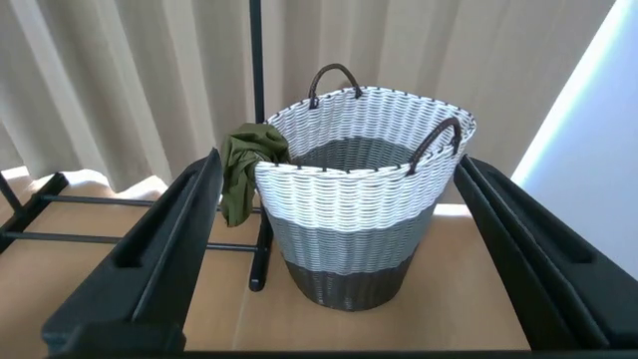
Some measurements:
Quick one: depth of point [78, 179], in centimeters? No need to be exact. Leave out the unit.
103
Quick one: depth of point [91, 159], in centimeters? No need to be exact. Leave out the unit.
101
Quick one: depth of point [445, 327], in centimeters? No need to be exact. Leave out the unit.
78
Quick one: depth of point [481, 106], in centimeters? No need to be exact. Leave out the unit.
92
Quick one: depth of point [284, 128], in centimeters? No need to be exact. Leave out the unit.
72
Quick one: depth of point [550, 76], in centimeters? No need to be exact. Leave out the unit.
84
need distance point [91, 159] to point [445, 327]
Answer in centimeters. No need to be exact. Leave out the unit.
113
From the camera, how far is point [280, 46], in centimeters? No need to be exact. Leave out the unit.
84
